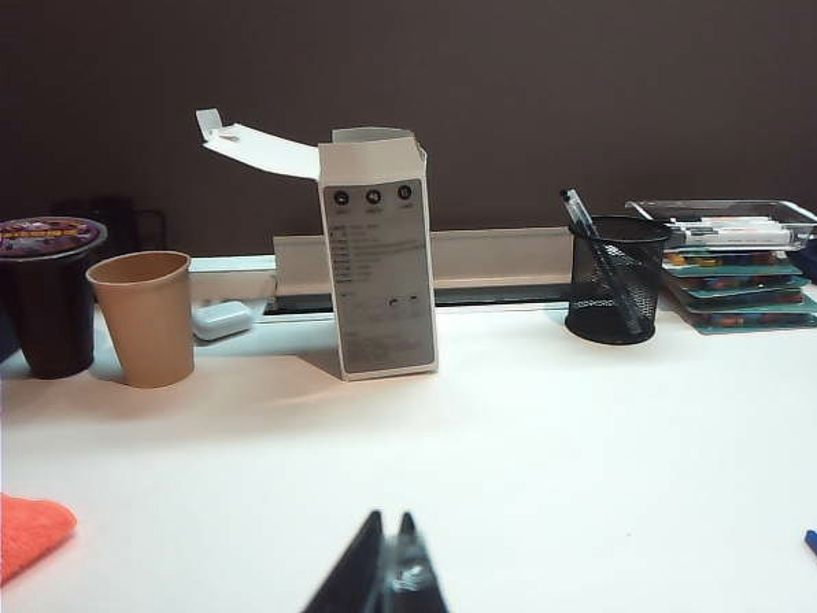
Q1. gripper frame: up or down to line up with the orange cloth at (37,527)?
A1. down

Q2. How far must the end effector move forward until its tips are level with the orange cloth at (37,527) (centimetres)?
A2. 16.0 centimetres

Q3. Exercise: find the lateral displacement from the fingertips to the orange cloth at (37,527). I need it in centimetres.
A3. left 21.2 centimetres

